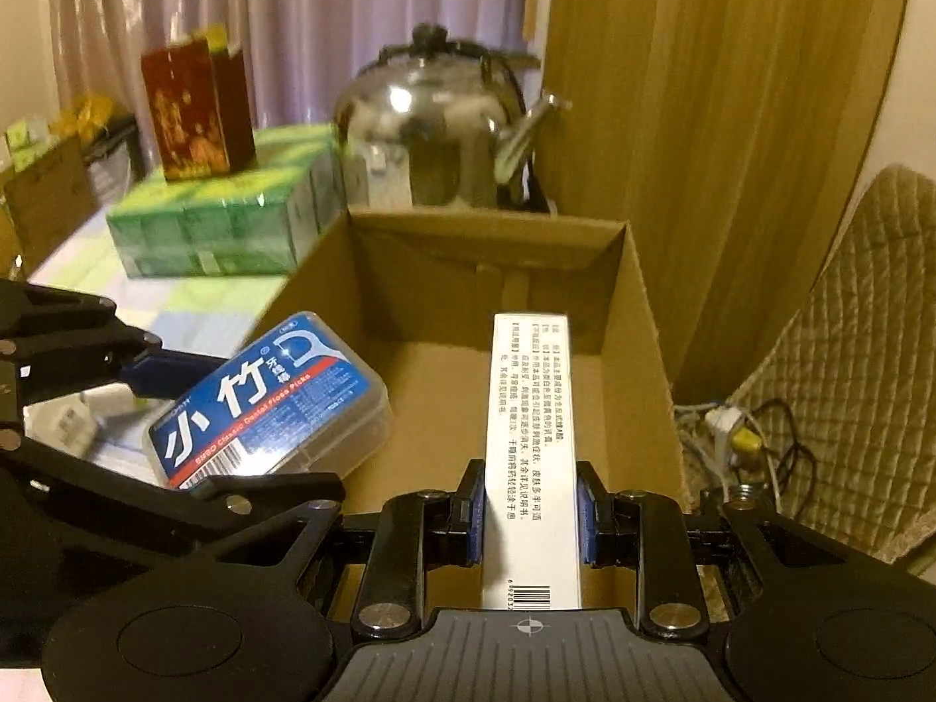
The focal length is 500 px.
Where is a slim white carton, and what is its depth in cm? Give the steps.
Pixel: (531, 446)
Endpoints: (485, 461), (575, 461)
Size in the image = 575 − 485 = 90 px
True size ≈ 2.4 cm
Depth = focal length × true size / size in the image = 500 × 2.4 / 90 = 13.3 cm
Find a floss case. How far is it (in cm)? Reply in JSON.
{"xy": [272, 400], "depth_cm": 14.8}
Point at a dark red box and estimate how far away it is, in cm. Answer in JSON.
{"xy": [199, 108], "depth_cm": 40.3}
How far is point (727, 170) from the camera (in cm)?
63.1
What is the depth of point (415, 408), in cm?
37.6
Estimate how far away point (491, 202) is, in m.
0.522
